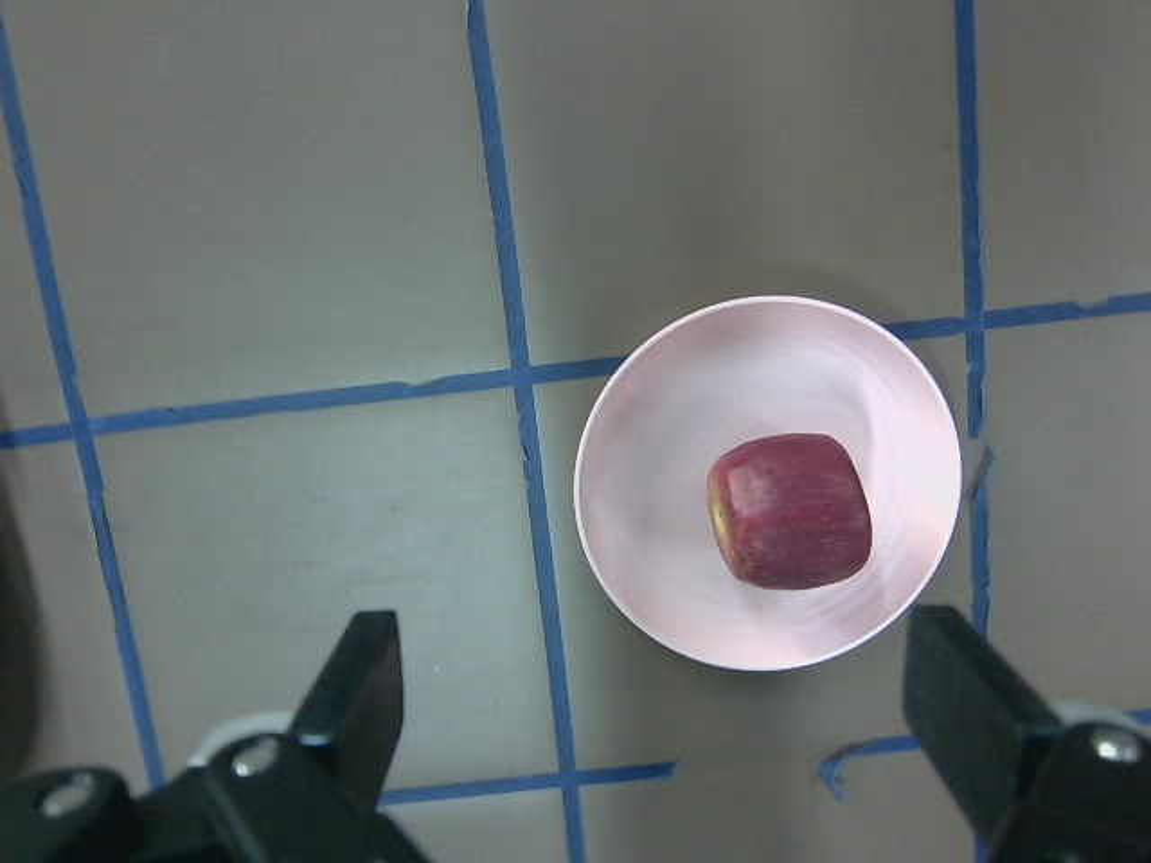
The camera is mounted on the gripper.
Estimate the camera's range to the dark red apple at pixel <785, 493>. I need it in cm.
From the lens, the dark red apple at pixel <785, 493> is about 38.0 cm away.
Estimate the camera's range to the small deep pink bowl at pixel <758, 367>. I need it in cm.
From the lens, the small deep pink bowl at pixel <758, 367> is about 43.7 cm away.
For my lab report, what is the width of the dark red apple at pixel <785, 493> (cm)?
The real width of the dark red apple at pixel <785, 493> is roughly 7.0 cm.
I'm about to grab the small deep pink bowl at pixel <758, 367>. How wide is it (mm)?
The width of the small deep pink bowl at pixel <758, 367> is 196 mm.
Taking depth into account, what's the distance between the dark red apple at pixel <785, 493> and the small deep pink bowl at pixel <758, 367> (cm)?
The estimated distance from the small deep pink bowl at pixel <758, 367> to the dark red apple at pixel <785, 493> is 8.4 cm.
